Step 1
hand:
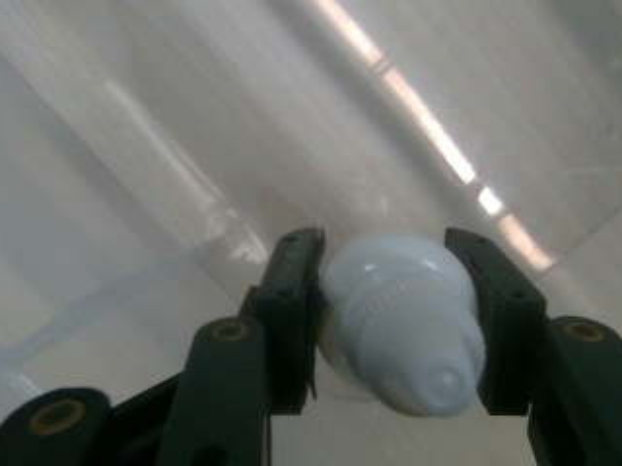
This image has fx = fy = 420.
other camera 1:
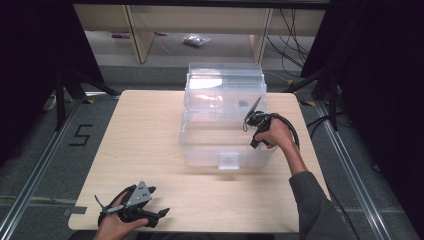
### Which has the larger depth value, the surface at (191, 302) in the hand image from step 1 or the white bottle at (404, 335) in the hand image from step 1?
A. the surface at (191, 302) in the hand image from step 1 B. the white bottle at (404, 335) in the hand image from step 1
A. the surface at (191, 302) in the hand image from step 1

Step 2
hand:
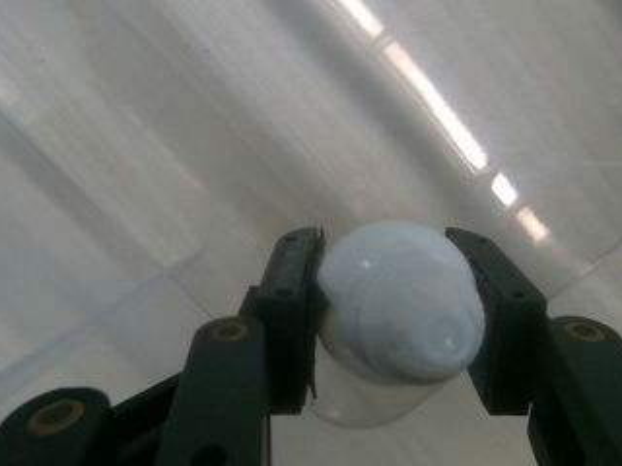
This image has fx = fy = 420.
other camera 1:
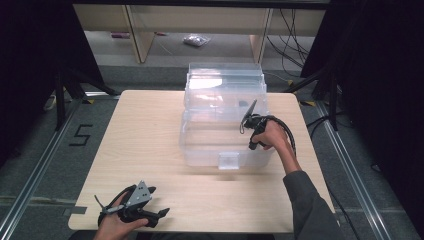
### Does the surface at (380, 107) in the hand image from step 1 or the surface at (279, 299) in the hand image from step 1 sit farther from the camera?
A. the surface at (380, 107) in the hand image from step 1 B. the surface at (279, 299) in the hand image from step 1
A. the surface at (380, 107) in the hand image from step 1

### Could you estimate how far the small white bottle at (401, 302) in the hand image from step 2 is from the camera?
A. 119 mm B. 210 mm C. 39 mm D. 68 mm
D. 68 mm

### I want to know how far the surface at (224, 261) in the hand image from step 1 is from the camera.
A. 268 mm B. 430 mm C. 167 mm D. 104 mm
C. 167 mm

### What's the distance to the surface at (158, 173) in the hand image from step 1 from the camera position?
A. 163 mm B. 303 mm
A. 163 mm

